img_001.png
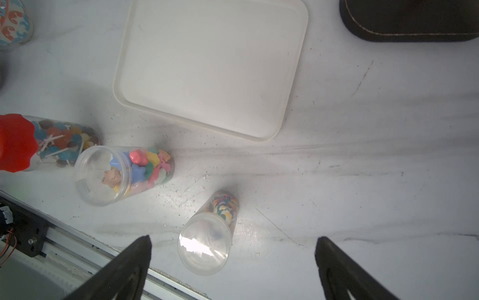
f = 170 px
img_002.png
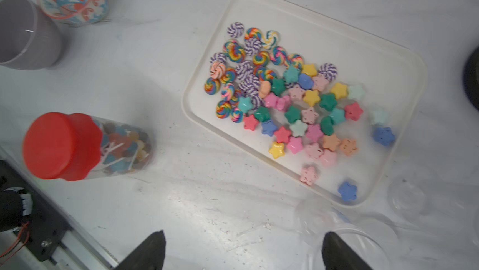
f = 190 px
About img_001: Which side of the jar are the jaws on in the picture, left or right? right
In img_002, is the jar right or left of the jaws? left
